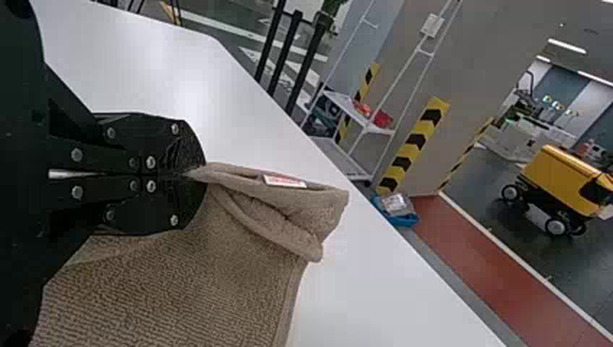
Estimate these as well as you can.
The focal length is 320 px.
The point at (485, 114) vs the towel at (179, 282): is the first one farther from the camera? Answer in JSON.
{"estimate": true}
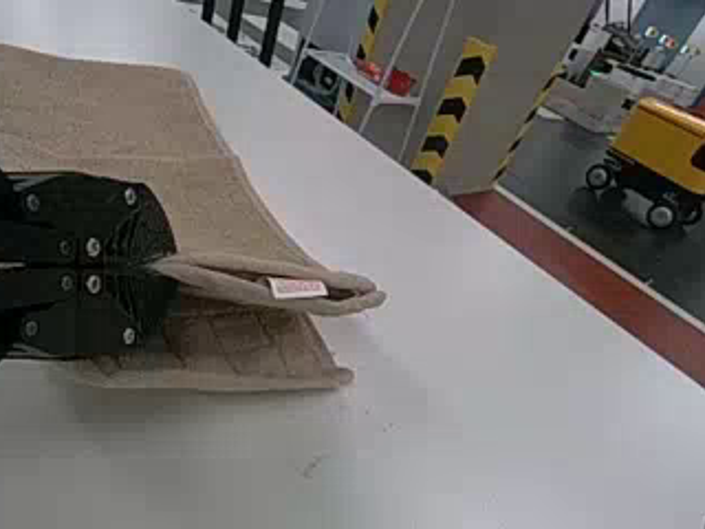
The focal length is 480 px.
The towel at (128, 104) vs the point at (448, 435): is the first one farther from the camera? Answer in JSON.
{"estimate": true}
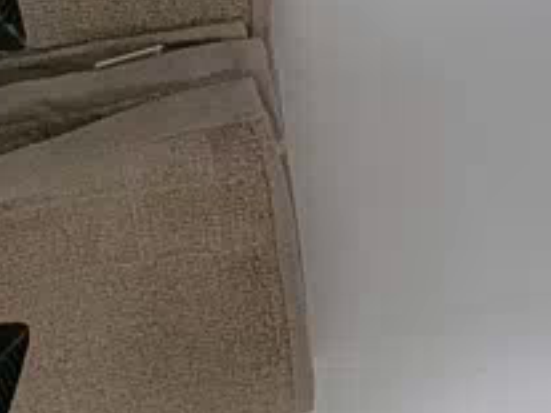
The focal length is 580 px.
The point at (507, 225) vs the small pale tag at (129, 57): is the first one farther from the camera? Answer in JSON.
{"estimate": true}
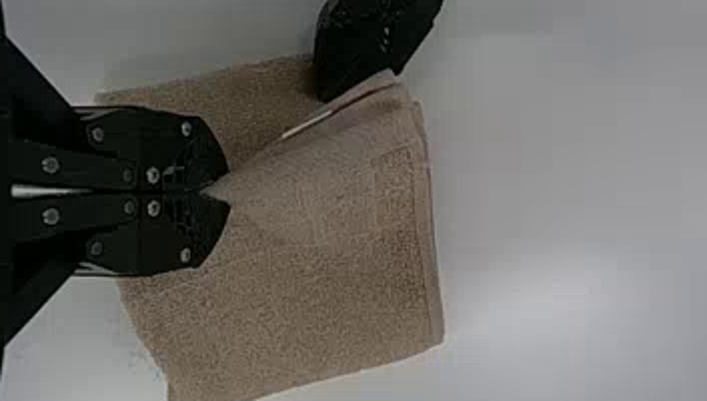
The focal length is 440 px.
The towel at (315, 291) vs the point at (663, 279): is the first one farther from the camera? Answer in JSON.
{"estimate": false}
